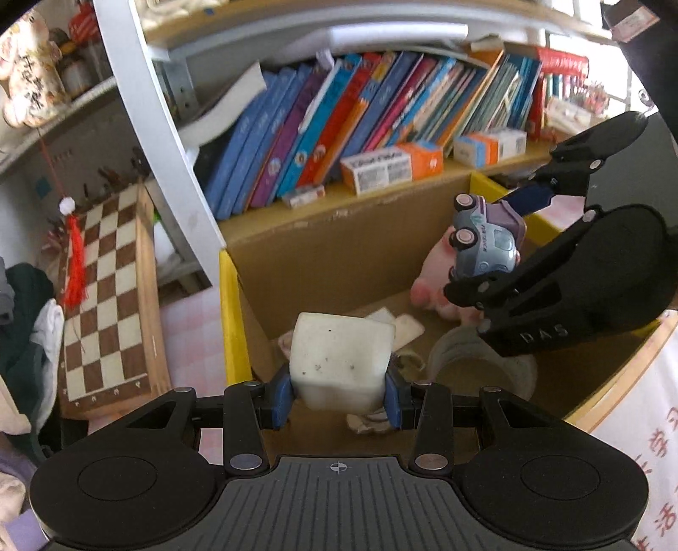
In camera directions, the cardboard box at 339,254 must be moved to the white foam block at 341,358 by 1 mm to the right, 61 mm down and 134 mm back.
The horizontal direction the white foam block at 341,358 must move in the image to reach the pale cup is right.
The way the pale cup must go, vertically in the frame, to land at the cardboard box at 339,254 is up.
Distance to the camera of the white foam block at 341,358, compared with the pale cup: closer.
